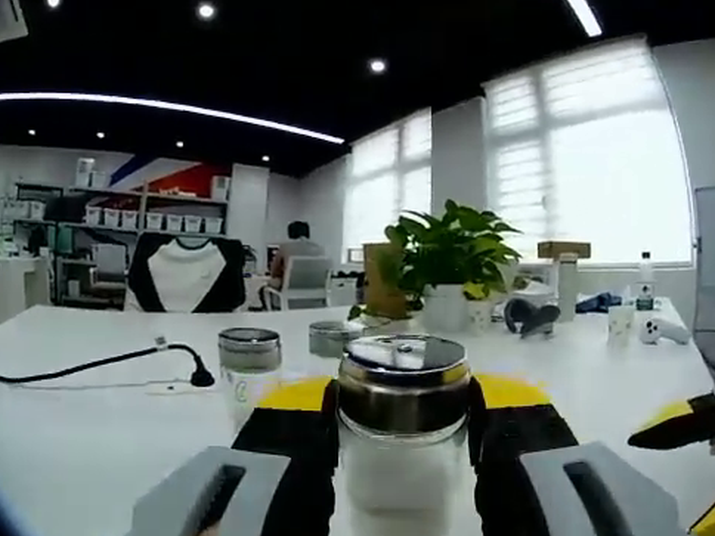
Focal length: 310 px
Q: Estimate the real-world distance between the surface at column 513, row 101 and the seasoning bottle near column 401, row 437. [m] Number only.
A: 2.87
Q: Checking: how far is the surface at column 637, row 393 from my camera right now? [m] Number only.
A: 0.27
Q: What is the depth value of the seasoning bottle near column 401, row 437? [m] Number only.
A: 0.09
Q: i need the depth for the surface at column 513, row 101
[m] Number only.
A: 2.15
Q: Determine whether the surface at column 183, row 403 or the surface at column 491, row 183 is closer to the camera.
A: surface at column 183, row 403
